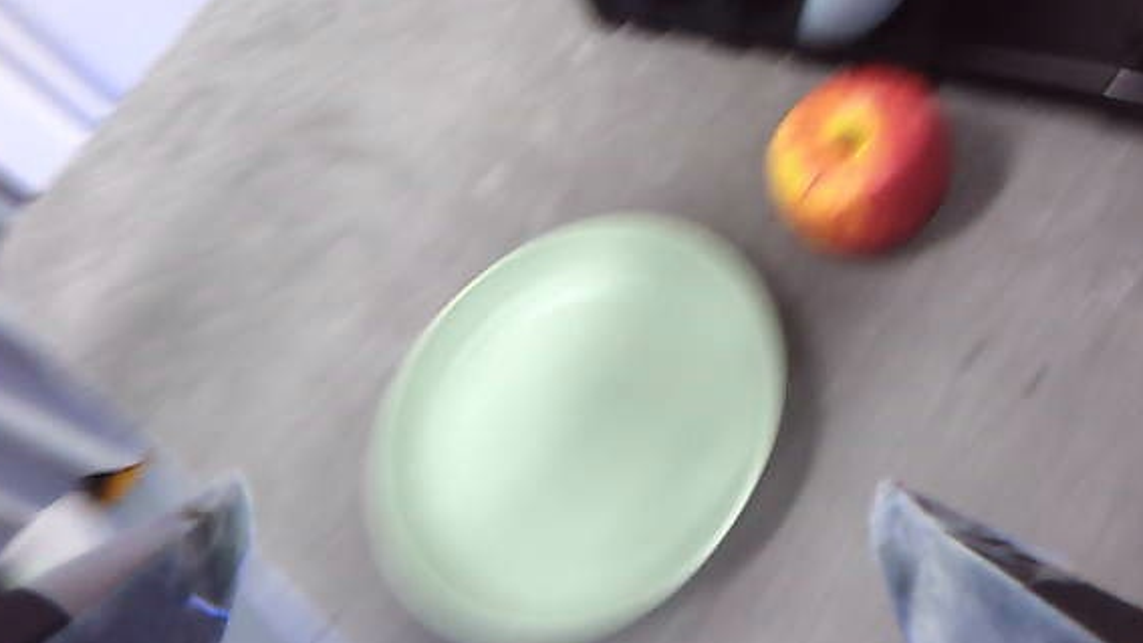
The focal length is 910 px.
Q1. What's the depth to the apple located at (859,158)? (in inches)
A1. 14.3

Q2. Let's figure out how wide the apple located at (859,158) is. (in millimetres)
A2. 73

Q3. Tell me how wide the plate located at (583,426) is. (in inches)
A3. 9.1

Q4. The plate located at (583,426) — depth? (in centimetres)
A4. 43.1

